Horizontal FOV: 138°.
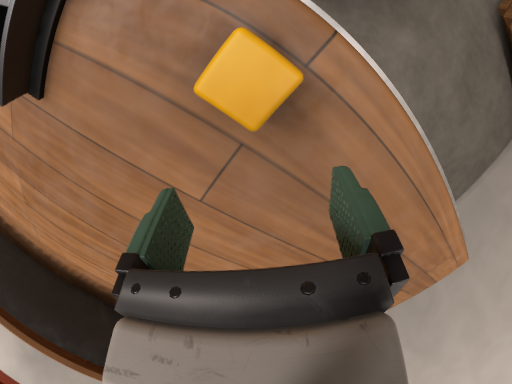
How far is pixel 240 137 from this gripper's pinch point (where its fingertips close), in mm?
101

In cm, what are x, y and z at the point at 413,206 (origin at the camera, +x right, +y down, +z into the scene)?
(25.0, 2.3, 27.1)

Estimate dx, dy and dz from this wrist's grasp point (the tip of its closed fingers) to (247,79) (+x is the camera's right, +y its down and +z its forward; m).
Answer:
(-0.005, -0.079, -0.007)

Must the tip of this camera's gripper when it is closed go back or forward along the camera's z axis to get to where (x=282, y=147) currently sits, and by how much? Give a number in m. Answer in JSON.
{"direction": "forward", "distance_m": 0.086}

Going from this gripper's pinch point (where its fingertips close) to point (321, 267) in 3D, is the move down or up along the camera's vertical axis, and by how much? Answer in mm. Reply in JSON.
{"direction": "down", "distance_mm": 18}

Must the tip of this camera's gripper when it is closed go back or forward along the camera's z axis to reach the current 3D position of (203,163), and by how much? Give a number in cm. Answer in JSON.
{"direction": "forward", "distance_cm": 10.0}

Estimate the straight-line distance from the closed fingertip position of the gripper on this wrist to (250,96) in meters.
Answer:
0.070

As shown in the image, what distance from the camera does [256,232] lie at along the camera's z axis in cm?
30.5

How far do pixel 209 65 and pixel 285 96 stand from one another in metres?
0.055

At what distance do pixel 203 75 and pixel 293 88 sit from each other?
6.1cm

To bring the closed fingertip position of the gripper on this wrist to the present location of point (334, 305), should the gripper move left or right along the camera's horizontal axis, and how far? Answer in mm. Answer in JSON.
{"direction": "right", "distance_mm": 23}

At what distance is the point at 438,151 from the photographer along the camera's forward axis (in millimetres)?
1129

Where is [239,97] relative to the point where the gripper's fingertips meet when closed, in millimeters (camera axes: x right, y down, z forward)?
(-10, -69, 1)

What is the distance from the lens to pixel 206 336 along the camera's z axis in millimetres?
50

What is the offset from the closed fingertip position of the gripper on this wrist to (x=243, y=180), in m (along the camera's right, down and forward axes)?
(-0.014, -0.019, 0.115)

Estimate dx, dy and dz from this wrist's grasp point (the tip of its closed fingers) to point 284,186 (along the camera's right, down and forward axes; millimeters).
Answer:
(35, -12, 119)

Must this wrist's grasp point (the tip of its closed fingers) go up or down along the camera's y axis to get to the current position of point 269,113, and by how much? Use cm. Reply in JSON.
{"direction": "up", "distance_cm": 6.0}

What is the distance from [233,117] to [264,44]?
0.056 m

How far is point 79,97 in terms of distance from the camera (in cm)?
16.9

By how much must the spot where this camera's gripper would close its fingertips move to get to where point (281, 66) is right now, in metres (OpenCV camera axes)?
(0.017, -0.086, -0.013)
